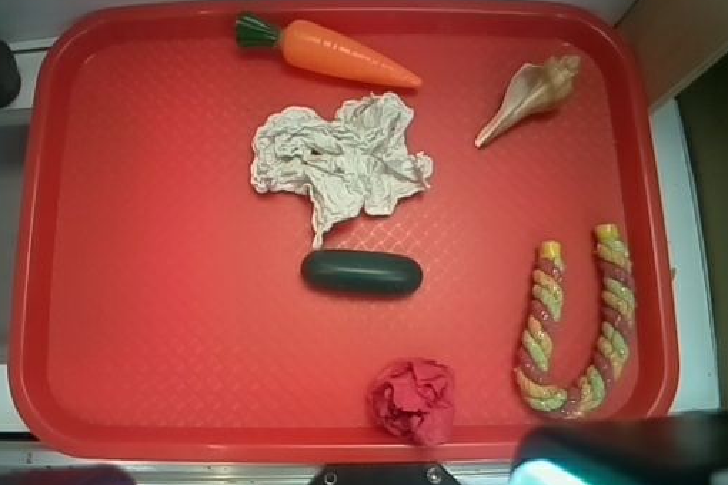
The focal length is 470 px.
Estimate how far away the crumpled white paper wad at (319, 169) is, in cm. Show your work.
Real size ≈ 9.1 cm
Edges: (272, 192), (405, 129)
Apparent size = √((405 - 272)² + (192 - 129)²) = 147 px
Distance = focal length · real size / apparent size = 470 · 9.1 / 147 = 29.1 cm
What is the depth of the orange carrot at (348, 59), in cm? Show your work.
Real size ≈ 12.7 cm
Edges: (236, 22), (420, 84)
Apparent size = √((420 - 236)² + (84 - 22)²) = 194 px
Distance = focal length · real size / apparent size = 470 · 12.7 / 194 = 30.8 cm
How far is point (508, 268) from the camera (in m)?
0.295
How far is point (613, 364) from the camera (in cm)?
27.6
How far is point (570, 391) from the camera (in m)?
0.279
